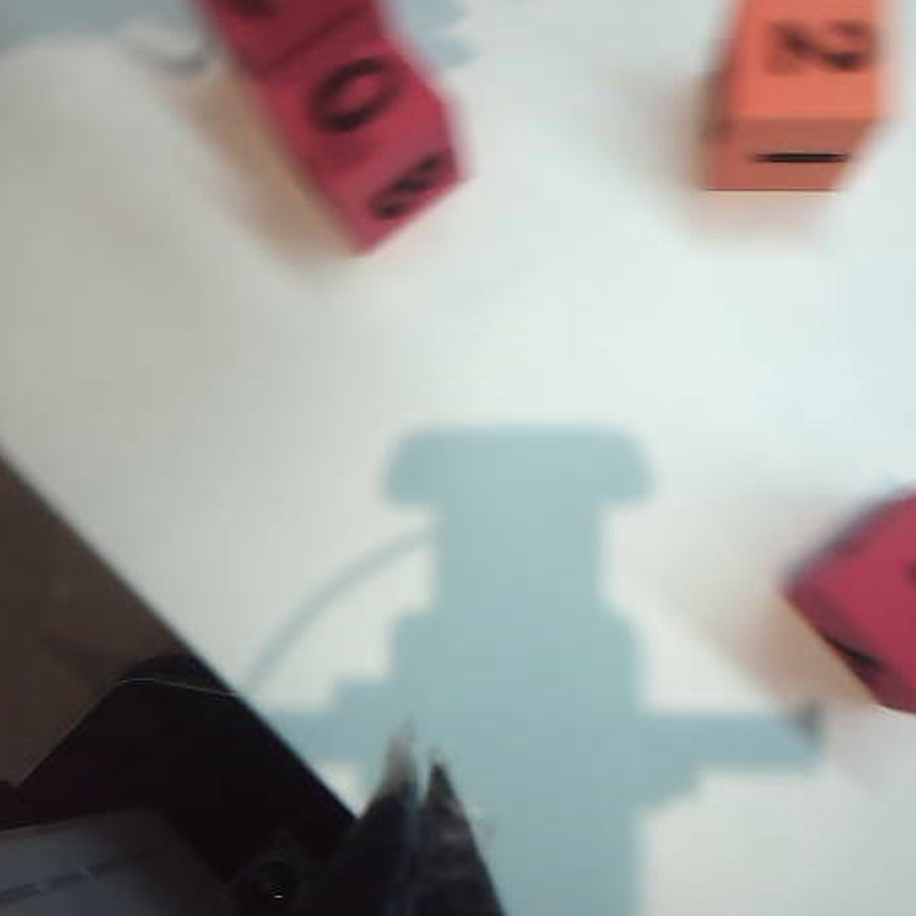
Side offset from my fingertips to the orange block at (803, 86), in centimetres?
10.0 right
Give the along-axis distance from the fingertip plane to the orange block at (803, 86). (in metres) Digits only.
0.254
